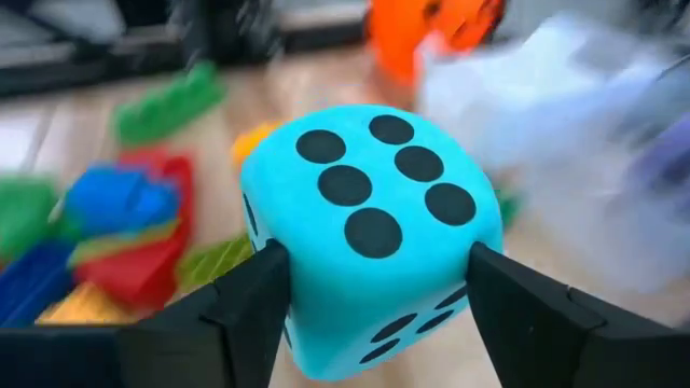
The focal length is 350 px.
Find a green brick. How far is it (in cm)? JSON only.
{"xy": [149, 119], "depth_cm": 35.2}
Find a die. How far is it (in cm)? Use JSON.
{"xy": [368, 193], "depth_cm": 10.5}
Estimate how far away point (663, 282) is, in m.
0.249
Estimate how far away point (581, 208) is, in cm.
29.6
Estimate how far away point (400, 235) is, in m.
0.097
